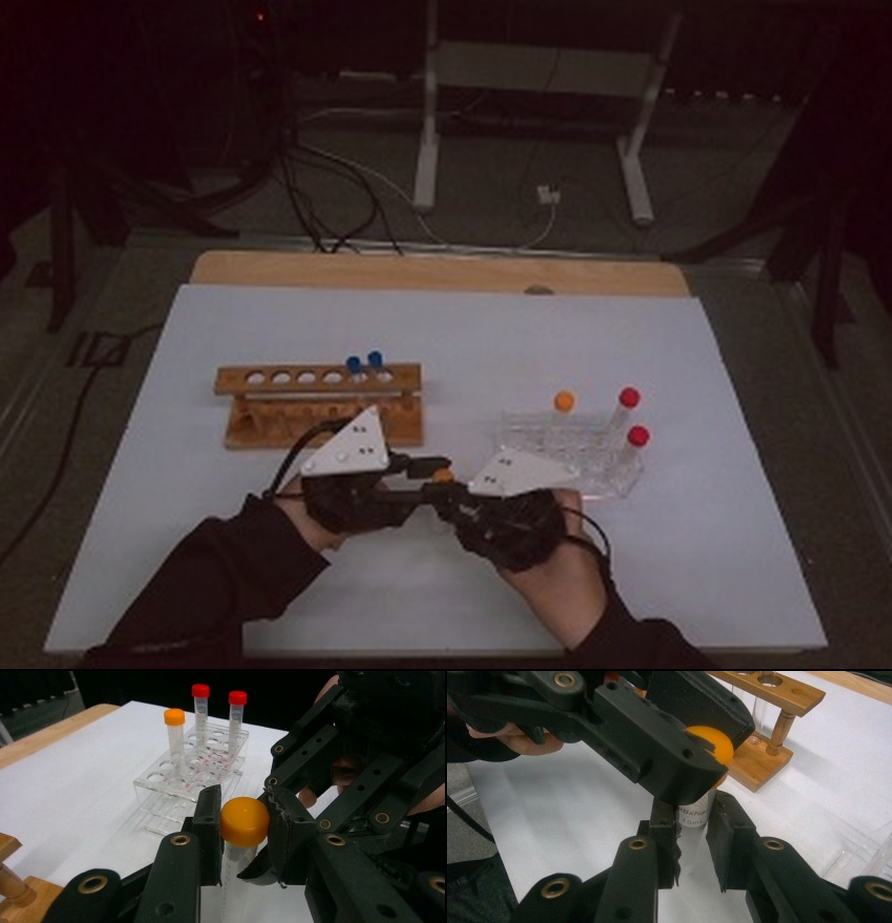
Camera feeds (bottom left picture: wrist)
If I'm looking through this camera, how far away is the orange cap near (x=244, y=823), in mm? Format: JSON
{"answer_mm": 83}

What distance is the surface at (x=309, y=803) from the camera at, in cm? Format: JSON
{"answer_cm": 15.8}

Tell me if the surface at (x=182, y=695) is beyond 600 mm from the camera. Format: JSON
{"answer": true}

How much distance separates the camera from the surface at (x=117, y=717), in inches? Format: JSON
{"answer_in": 19.4}

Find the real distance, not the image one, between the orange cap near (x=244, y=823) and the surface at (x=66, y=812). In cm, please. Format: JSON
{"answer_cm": 28.4}

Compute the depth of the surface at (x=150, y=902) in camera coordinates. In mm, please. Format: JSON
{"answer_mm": 49}

